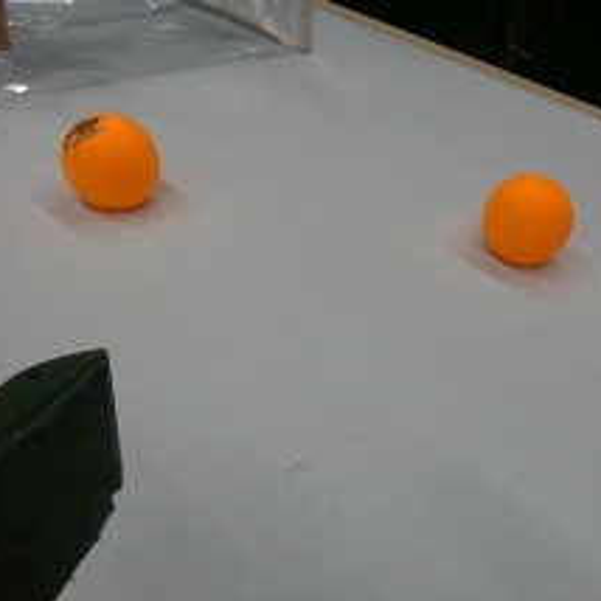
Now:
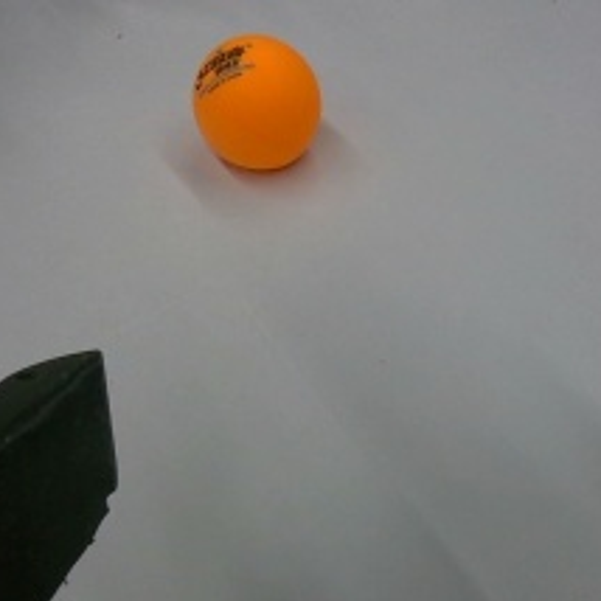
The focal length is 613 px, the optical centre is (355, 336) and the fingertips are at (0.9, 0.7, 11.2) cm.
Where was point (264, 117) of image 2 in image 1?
[116, 163]
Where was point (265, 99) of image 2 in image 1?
[117, 153]
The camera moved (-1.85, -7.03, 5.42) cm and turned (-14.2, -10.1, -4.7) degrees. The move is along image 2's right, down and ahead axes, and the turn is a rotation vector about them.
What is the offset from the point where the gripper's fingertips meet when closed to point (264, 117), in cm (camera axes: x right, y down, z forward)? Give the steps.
In image 1: (116, 163)
Lens distortion: small
With the camera's turn undone = (116, 163) rotated by (14.2, 10.1, 4.7) degrees = (237, -19)
Disparity in y = -19 - 117 = -136 px
Pixels from centre = -19 - 336 = -355 px
Depth = (focal length * move down - pixels from centre * move ahead) / disparity = (613 * (-7.03) - (-355) * 5.42) / (-136) = (-4309.39 - (-1924.1)) / (-136) = -2385.29 / (-136) = 17.5 cm
Right of the camera = (x - centre x) * depth / focal length = (264 - 355) * 17.5 / 613 = -2.6 cm
Down from the camera = (y - centre y) * depth / focal length = (117 - 336) * 17.5 / 613 = -6.3 cm
Offset = (right, down, depth) - fingertips = (-2.6, -6.3, 17.5) - (0.9, 0.7, 11.2) = (-3.5, -7.0, 6.3) cm
Between the fingers? no
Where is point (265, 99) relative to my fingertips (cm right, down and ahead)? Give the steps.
In image 1: (117, 153)
Lens distortion: small
With the camera's turn undone = (117, 153) rotated by (14.2, 10.1, 4.7) degrees = (238, -31)
Disparity in y = -31 - 99 = -130 px
Pixels from centre = -31 - 336 = -367 px
Depth = (focal length * move down - pixels from centre * move ahead) / disparity = (613 * (-7.03) - (-367) * 5.42) / (-130) = (-4309.39 - (-1989.14)) / (-130) = -2320.25 / (-130) = 17.8 cm
Right of the camera = (x - centre x) * depth / focal length = (265 - 355) * 17.8 / 613 = -2.6 cm
Down from the camera = (y - centre y) * depth / focal length = (99 - 336) * 17.8 / 613 = -6.9 cm
Offset = (right, down, depth) - fingertips = (-2.6, -6.9, 17.8) - (0.9, 0.7, 11.2) = (-3.5, -7.6, 6.6) cm
Between the fingers? no
